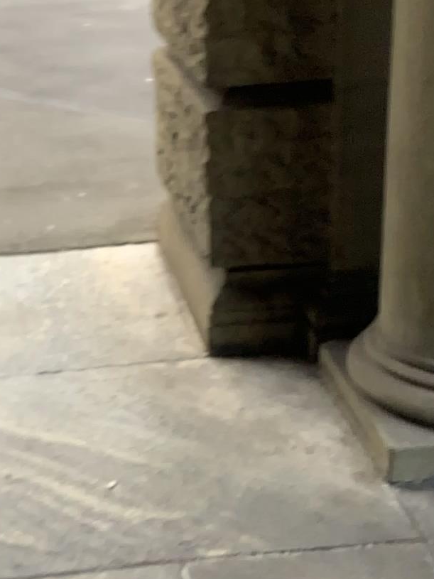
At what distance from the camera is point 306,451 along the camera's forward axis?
2.77 meters

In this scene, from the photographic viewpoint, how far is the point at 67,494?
2613 millimetres

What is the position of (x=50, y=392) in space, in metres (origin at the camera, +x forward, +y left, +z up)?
(3.06, 0.45, -0.28)

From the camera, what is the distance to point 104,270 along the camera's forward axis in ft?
12.7

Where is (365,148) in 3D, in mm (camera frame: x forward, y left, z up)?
(3123, -395, 381)

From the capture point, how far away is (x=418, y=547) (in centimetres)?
243

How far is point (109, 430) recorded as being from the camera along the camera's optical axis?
2876mm

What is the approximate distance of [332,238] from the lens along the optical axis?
3.23 meters

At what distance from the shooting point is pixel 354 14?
9.83 feet

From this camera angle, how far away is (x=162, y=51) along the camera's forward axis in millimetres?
3238

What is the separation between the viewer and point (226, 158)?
3101 millimetres

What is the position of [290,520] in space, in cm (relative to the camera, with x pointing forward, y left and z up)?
(252, -16, -50)
